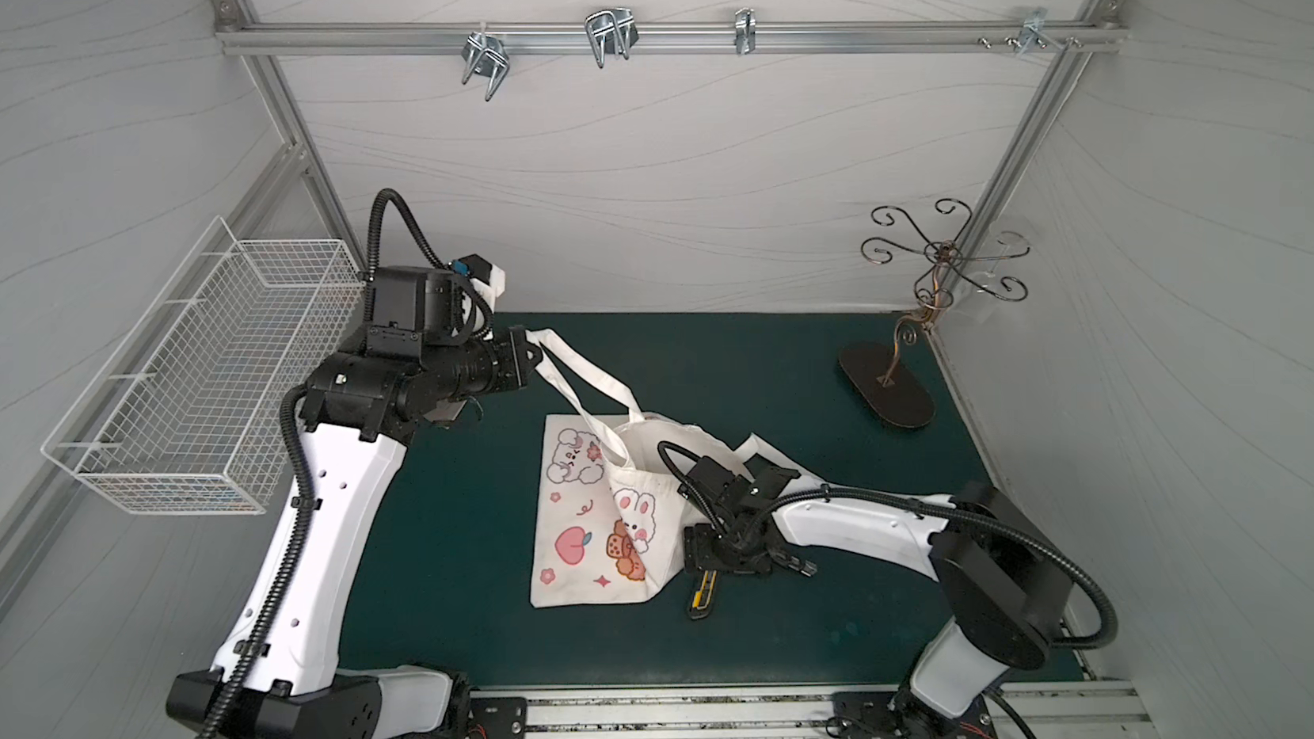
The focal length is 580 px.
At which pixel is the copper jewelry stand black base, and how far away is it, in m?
(868, 369), 1.111 m
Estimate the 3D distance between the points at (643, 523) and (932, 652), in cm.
37.9
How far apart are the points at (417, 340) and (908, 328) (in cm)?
83.5
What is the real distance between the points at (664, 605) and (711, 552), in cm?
13.5
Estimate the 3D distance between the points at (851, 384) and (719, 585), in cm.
48.0
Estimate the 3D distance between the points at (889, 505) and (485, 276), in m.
0.47
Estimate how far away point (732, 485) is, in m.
0.71
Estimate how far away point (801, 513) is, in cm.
59.6
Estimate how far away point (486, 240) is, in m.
1.12
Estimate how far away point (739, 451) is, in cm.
93.3
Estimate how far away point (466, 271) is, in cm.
60.8
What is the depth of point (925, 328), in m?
1.25
